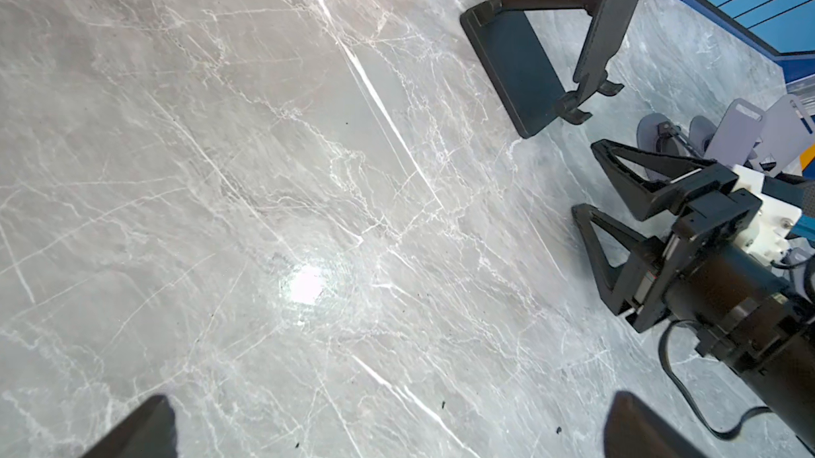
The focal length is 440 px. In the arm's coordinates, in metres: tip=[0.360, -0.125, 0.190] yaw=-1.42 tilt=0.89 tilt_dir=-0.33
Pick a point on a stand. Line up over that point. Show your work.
Stand: pixel (518, 73)
Where the gripper would land: (236, 353)
Gap right in the image ≈ 0.209 m
Gap up in the image ≈ 0.200 m
Image right, in the arm's axes = (cos(yaw), sin(yaw)) = (cos(-1.42), sin(-1.42)) = (0.150, -0.989)
Image up, in the arm's axes = (-sin(yaw), cos(yaw)) = (0.989, 0.150)
Move = gap right × image right + gap up × image up = 0.209 × (0.150, -0.989) + 0.200 × (0.989, 0.150) = (0.229, -0.177) m
Target = tip + move = (0.360, -0.125) + (0.229, -0.177) = (0.589, -0.302) m
Length of the move = √(0.229² + (-0.177)²) = 0.289 m
Lined up to begin with (within 0.02 m)? 0.289 ≥ 0.02, so no
